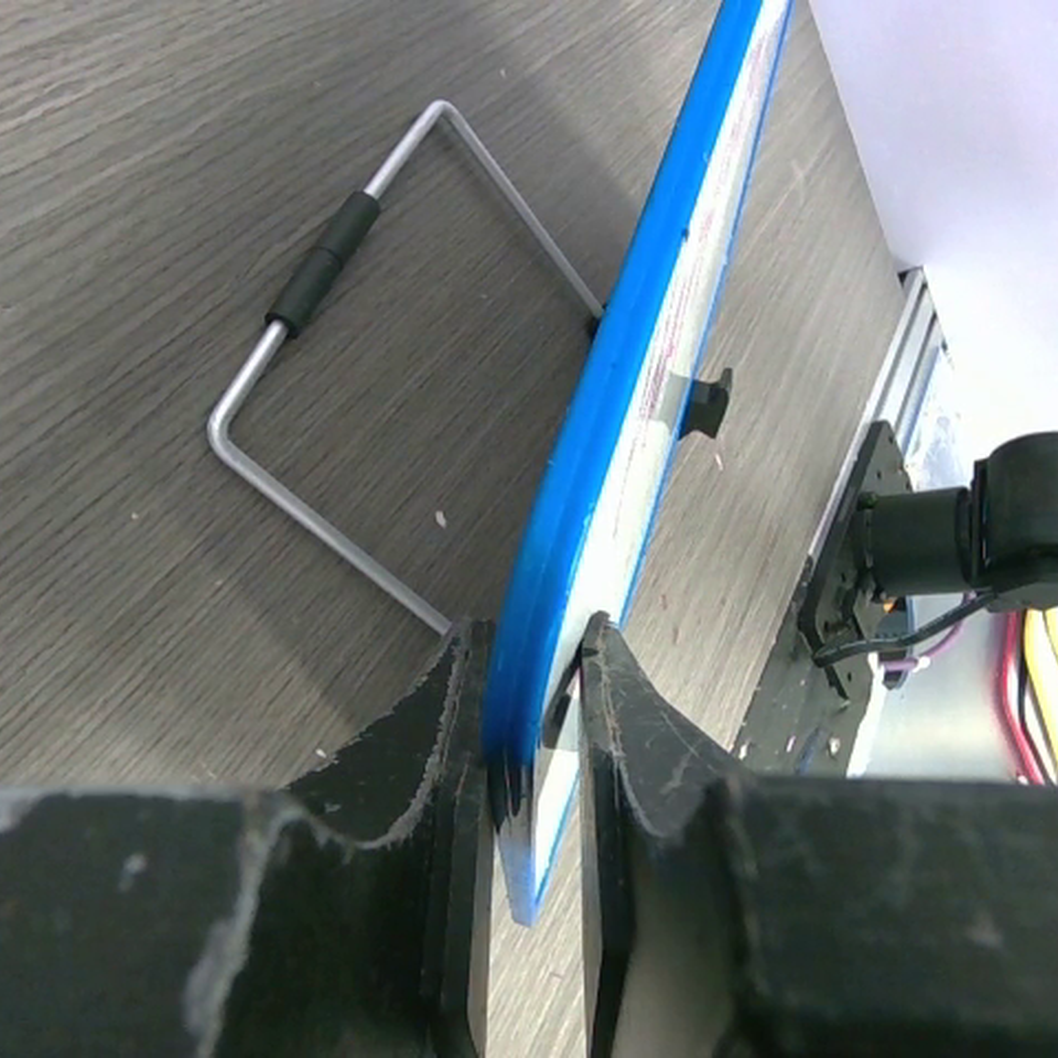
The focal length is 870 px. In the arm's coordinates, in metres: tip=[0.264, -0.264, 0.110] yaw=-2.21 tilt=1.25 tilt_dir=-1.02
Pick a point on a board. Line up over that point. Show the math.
Board: at (609, 463)
Where the gripper would land: (234, 661)
Gap right in the picture ≈ -0.034 m, after correcting for the viewing angle (in raw pixels, the point is right of the landing spot)
Gap up in the picture ≈ 0.015 m
Picture right, in the arm's axes = (cos(yaw), sin(yaw)) = (cos(-2.21), sin(-2.21)) = (-0.597, -0.803)
Picture up, in the arm's axes = (-sin(yaw), cos(yaw)) = (0.803, -0.597)
Move = gap right × picture right + gap up × picture up = -0.034 × (-0.597, -0.803) + 0.015 × (0.803, -0.597) = (0.032, 0.018) m
Target = tip + move = (0.264, -0.264) + (0.032, 0.018) = (0.296, -0.246) m
Length of the move = √(0.032² + 0.018²) = 0.037 m
Lined up to begin with (within 0.02 m)? 0.037 ≥ 0.02, so no
